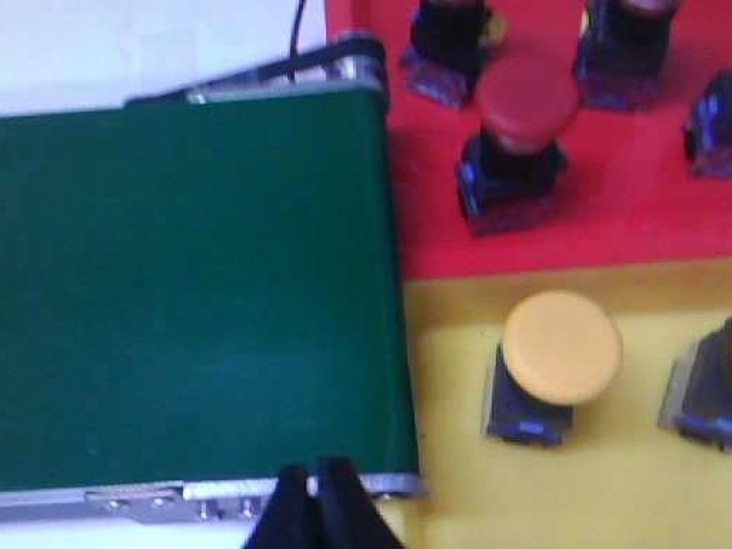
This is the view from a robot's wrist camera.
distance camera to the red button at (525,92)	26.2 cm
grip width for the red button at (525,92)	3.7 cm
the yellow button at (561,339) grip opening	3.7 cm
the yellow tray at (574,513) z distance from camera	28.5 cm
